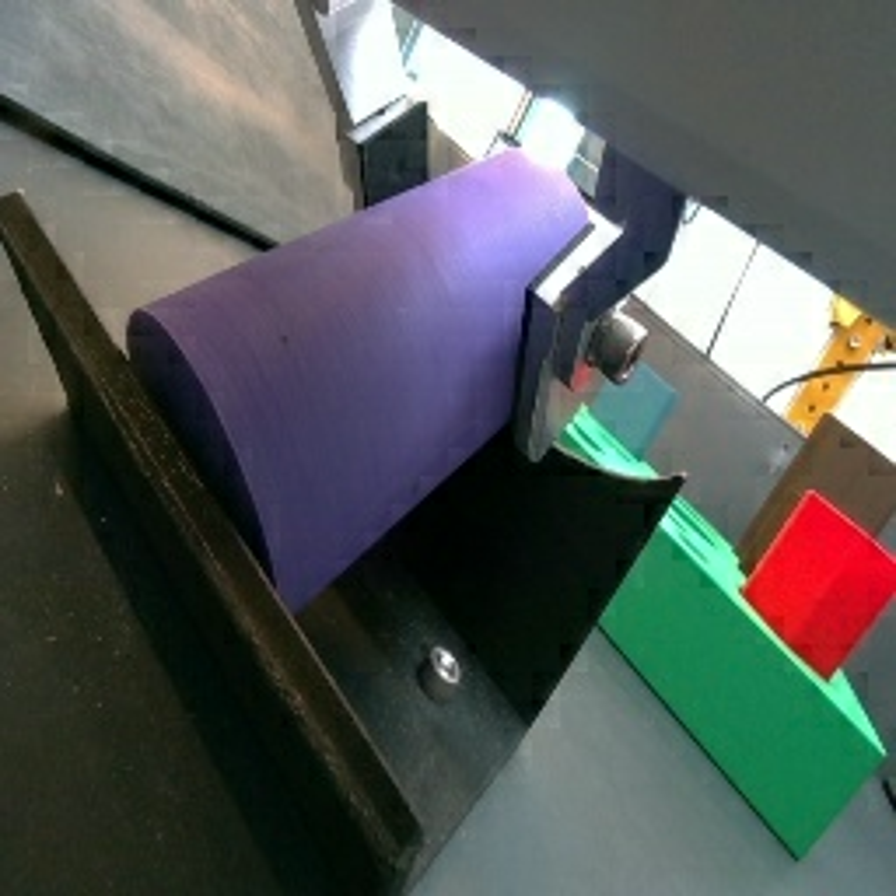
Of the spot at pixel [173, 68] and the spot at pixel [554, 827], the spot at pixel [173, 68] is higher.
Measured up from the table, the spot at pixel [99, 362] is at 0.04 m.
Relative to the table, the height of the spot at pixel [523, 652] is 0.02 m.
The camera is 0.08 m above the table.
